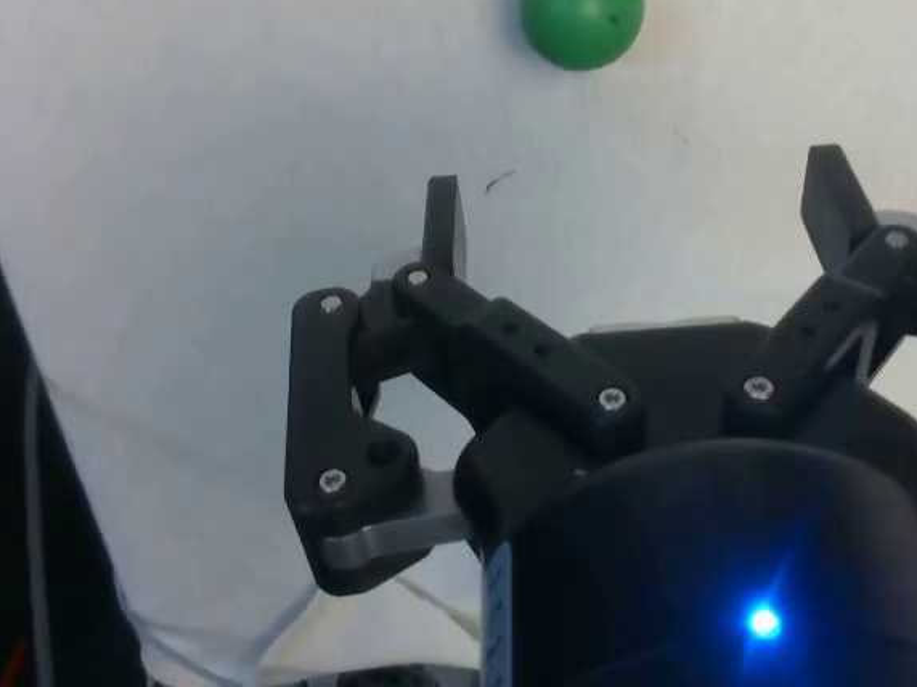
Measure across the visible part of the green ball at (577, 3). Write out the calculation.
True span ≈ 4.3 cm
Endpoints: (519, 3), (644, 3)
Span in pixels = 644 - 519 = 125 px
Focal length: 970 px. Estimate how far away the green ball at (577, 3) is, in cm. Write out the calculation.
Distance from the camera = focal length · true span / span in pixels = 970 · 4.3 / 125 = 33.4 cm
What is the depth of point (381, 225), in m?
0.432
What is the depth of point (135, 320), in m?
0.475
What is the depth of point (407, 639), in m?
0.614
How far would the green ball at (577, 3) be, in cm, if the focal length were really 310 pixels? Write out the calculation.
Distance from the camera = focal length · true span / span in pixels = 310 · 4.3 / 125 = 10.7 cm
